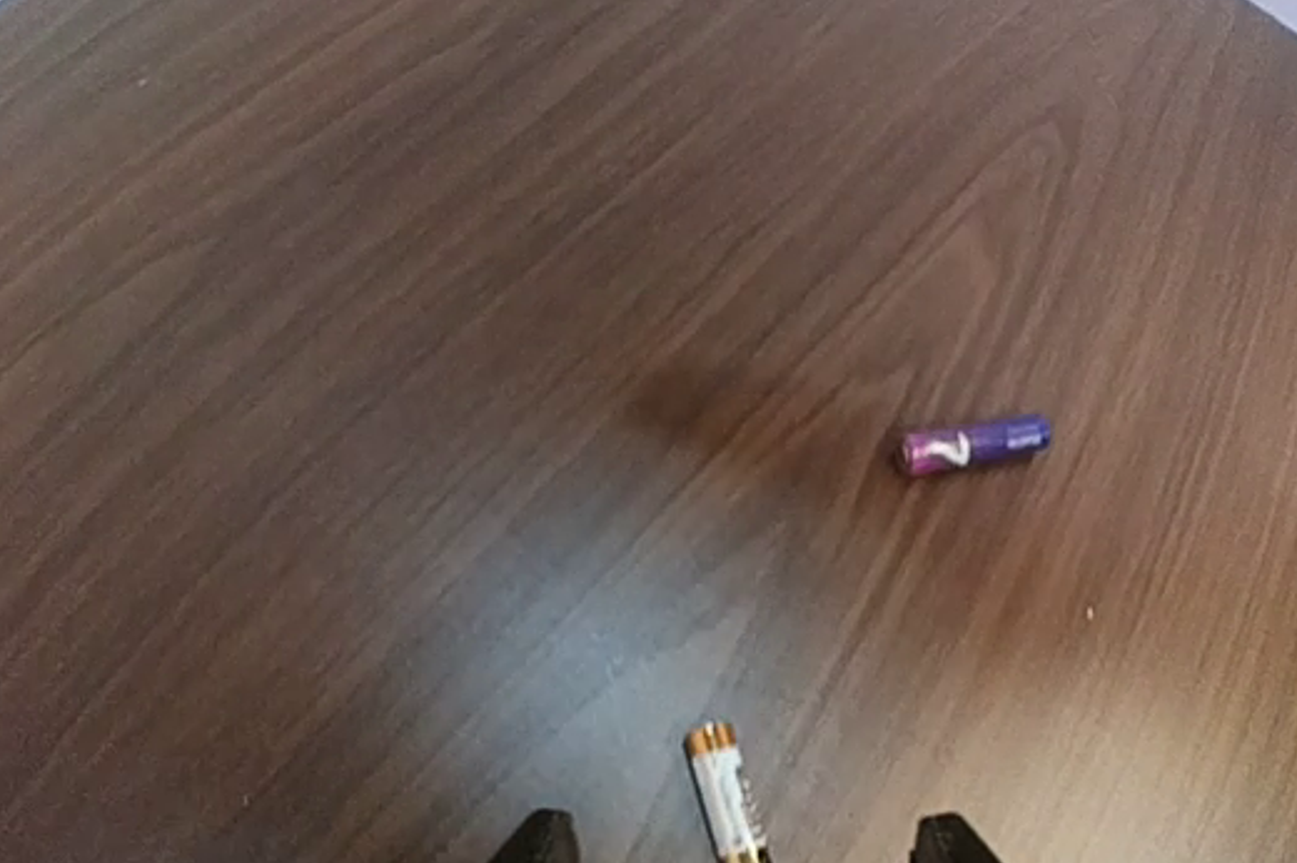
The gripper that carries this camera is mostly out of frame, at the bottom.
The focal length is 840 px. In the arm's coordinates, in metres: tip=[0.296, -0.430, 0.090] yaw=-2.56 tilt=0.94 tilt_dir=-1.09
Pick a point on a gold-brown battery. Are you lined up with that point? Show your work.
Gold-brown battery: at (734, 829)
Where the gripper would land if it went straight down: (691, 850)
Gap right in the image ≈ 0.008 m
Gap up in the image ≈ 0.005 m
Image right, in the arm's axes = (cos(yaw), sin(yaw)) = (cos(-2.56), sin(-2.56)) = (-0.836, -0.549)
Image up, in the arm's axes = (-sin(yaw), cos(yaw)) = (0.549, -0.836)
Move = gap right × image right + gap up × image up = 0.008 × (-0.836, -0.549) + 0.005 × (0.549, -0.836) = (-0.004, -0.009) m
Goal = tip + move = (0.296, -0.430) + (-0.004, -0.009) = (0.292, -0.439) m
Distance to move = √((-0.004)² + (-0.009)²) = 0.010 m
Lined up (within 0.02 m)? 0.010 < 0.02, so yes
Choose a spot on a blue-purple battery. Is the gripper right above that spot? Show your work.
Blue-purple battery: at (934, 450)
Where the gripper would land if it went straight down: (691, 850)
Gap right in the image ≈ 0.057 m
Gap up in the image ≈ 0.096 m
Image right, in the arm's axes = (cos(yaw), sin(yaw)) = (cos(-2.56), sin(-2.56)) = (-0.836, -0.549)
Image up, in the arm's axes = (-sin(yaw), cos(yaw)) = (0.549, -0.836)
Move = gap right × image right + gap up × image up = 0.057 × (-0.836, -0.549) + 0.096 × (0.549, -0.836) = (0.005, -0.112) m
Goal = tip + move = (0.296, -0.430) + (0.005, -0.112) = (0.301, -0.542) m
Distance to move = √(0.005² + (-0.112)²) = 0.112 m
Lined up (within 0.02 m)? 0.112 ≥ 0.02, so no
